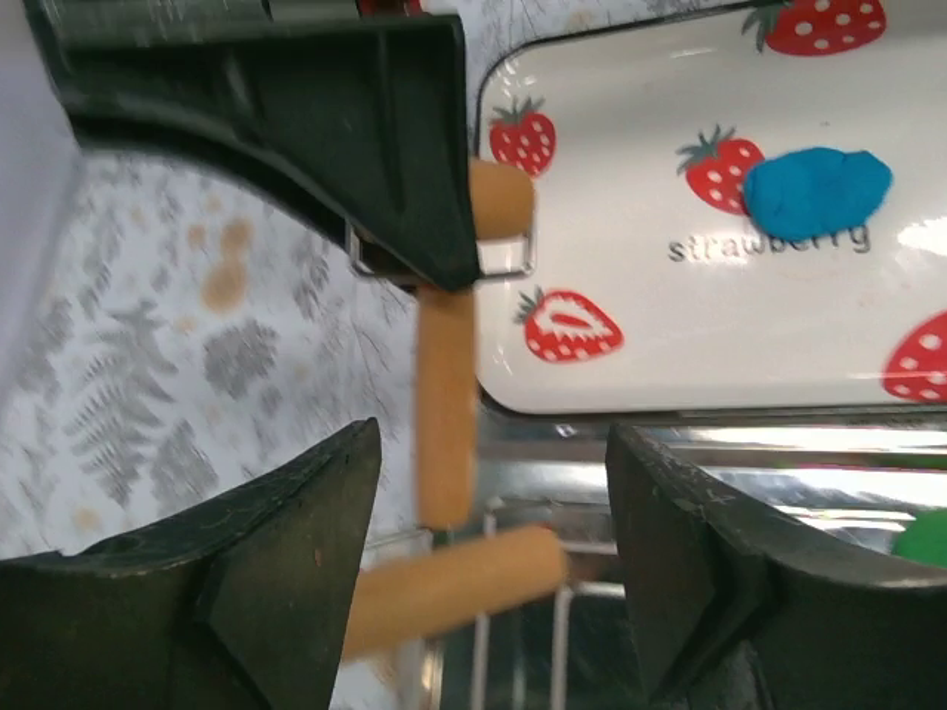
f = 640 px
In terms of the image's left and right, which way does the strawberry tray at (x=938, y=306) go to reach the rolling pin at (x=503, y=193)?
Left
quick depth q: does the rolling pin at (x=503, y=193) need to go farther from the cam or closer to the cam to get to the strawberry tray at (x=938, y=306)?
Farther
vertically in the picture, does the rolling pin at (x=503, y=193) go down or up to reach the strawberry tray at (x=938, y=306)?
Down
